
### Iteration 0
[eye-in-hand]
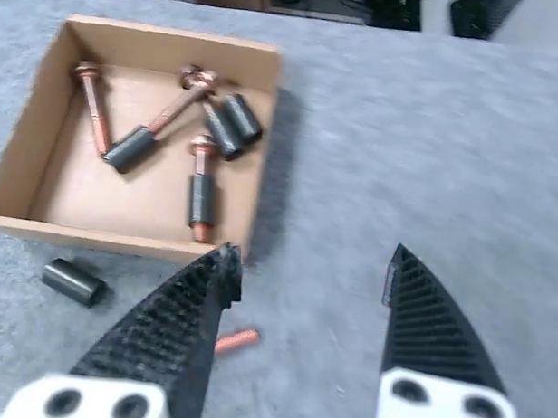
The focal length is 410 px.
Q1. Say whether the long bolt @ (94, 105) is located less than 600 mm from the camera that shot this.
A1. yes


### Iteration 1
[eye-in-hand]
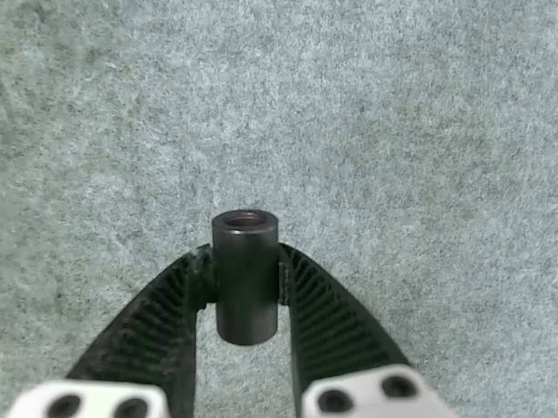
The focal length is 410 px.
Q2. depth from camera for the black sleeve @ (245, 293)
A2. approx. 126 mm

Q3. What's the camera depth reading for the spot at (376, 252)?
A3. approx. 228 mm

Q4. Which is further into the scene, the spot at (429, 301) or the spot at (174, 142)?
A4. the spot at (429, 301)

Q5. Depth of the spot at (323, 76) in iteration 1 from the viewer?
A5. approx. 205 mm

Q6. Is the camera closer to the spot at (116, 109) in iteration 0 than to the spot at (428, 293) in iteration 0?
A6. no

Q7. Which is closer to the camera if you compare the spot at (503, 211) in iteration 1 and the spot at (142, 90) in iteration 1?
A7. the spot at (142, 90) in iteration 1

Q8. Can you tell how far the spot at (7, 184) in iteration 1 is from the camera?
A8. approx. 188 mm

